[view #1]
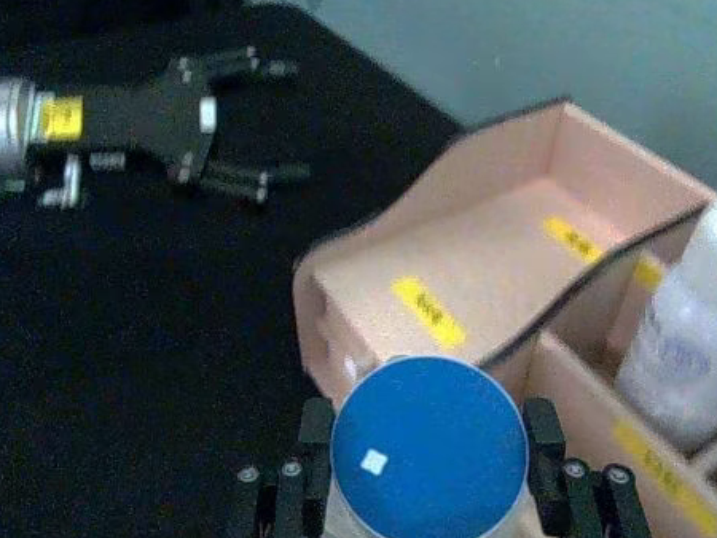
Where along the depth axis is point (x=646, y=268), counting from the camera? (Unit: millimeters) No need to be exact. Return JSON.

{"result_mm": 286}

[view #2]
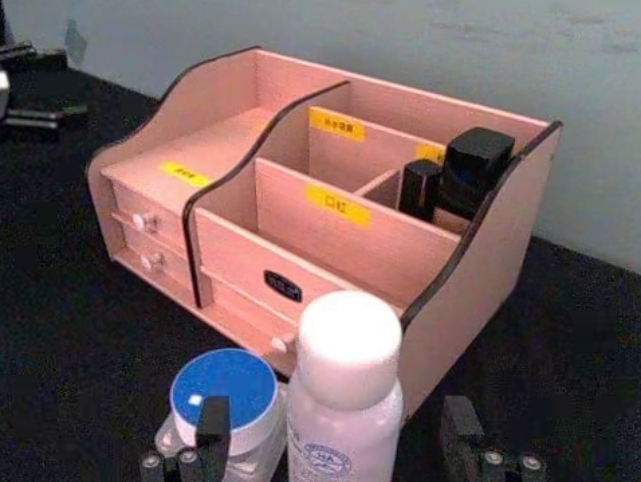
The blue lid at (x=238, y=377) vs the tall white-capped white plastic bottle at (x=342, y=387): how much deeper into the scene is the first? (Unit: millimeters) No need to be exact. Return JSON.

{"result_mm": 100}

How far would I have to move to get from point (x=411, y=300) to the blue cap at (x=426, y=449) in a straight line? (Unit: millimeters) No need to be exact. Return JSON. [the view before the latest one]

{"result_mm": 173}

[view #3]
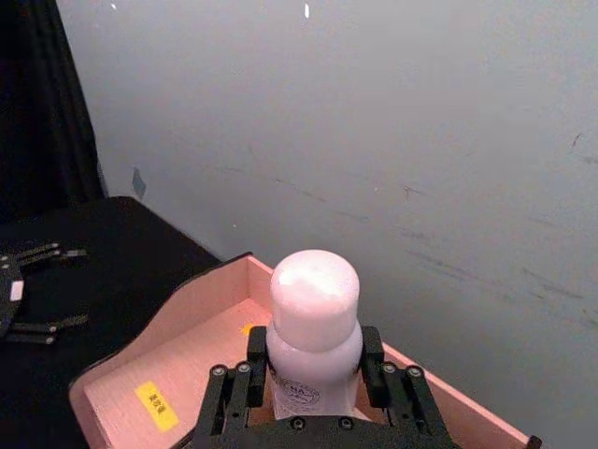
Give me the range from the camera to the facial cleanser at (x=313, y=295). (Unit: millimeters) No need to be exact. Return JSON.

{"result_mm": 129}

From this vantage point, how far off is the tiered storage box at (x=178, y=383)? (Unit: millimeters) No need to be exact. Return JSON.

{"result_mm": 305}

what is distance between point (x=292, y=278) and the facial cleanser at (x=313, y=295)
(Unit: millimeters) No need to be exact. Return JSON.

{"result_mm": 10}

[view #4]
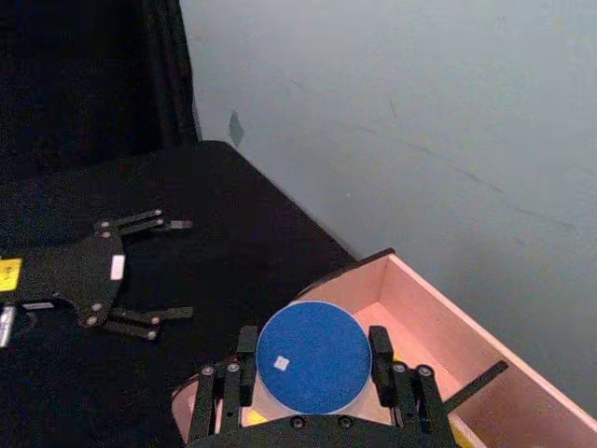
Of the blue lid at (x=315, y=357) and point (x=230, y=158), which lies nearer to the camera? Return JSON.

{"result": "blue lid at (x=315, y=357)"}

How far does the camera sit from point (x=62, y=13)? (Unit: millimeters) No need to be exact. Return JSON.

{"result_mm": 648}

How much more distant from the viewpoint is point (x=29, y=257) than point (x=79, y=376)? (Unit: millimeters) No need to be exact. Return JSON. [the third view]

{"result_mm": 59}

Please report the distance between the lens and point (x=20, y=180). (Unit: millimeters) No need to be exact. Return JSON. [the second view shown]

{"result_mm": 555}

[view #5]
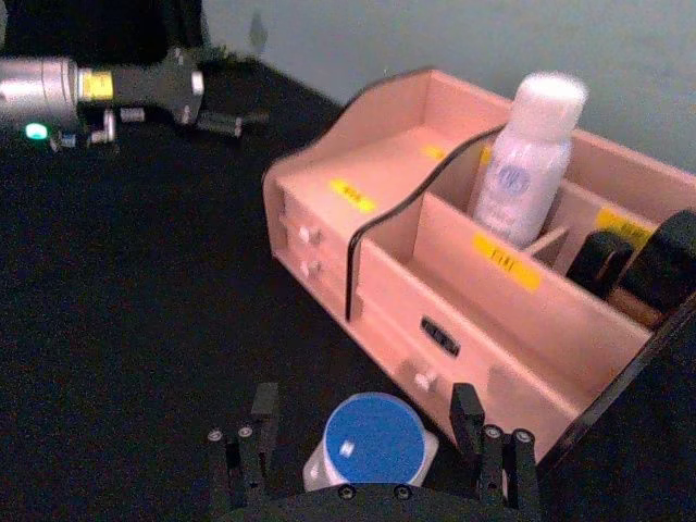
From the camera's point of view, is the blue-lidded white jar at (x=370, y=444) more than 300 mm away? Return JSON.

{"result": false}

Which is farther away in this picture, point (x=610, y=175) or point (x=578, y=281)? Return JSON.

{"result": "point (x=610, y=175)"}

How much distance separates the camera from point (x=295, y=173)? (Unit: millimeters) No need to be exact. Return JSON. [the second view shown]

{"result_mm": 352}

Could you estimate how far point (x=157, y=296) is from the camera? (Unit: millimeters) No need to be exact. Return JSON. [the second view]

{"result_mm": 405}

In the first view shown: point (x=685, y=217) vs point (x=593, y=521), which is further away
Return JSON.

{"result": "point (x=685, y=217)"}

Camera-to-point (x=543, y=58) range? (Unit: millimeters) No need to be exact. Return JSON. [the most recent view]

{"result_mm": 402}

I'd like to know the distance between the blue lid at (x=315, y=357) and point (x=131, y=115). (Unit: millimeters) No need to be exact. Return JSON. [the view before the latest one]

{"result_mm": 801}

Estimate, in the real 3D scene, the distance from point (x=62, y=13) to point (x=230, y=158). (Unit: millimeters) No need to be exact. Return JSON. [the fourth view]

{"result_mm": 386}

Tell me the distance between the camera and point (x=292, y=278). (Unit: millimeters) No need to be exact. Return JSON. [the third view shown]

{"result_mm": 135}

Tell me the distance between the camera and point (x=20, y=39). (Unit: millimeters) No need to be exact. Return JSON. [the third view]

{"result_mm": 750}

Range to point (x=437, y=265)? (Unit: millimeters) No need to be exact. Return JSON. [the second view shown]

{"result_mm": 304}

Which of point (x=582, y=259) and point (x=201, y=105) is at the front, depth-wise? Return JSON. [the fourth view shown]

{"result": "point (x=582, y=259)"}

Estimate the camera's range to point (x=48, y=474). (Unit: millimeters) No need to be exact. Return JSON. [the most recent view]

{"result_mm": 258}

